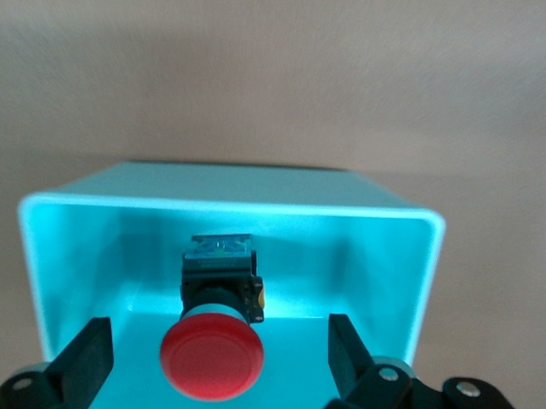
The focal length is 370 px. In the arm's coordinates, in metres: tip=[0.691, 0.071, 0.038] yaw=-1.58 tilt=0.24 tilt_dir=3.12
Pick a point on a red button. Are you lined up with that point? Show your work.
Red button: pixel (211, 352)
Spot straight below the gripper: (222, 324)
Gap right in the image: about -0.001 m
Gap up in the image: about 0.015 m, ignoring height (the point only appears below the landing spot because of the viewpoint)
Image right, in the arm's axes = (cos(yaw), sin(yaw)) = (cos(-1.58), sin(-1.58)) = (-0.009, -1.000)
Image up, in the arm's axes = (-sin(yaw), cos(yaw)) = (1.000, -0.009)
Move = gap right * image right + gap up * image up = -0.001 * (-0.009, -1.000) + 0.015 * (1.000, -0.009) = (0.015, 0.001) m
Goal = tip + move = (0.691, 0.071) + (0.015, 0.001) = (0.706, 0.072) m
Distance to move = sqrt(0.015^2 + 0.001^2) = 0.015 m
Lined up (within 0.02 m)? 0.015 < 0.02, so yes
